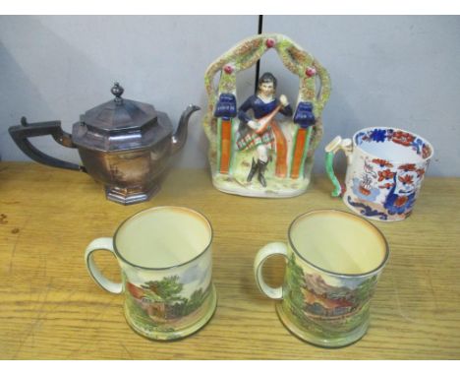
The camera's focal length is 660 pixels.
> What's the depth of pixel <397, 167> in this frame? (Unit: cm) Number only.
86
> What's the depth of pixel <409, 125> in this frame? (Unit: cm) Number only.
98
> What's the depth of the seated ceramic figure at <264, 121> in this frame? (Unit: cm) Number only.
91
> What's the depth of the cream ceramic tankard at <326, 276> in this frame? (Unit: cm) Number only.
69
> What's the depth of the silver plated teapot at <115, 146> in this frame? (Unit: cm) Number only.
86
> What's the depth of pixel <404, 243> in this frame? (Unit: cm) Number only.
87
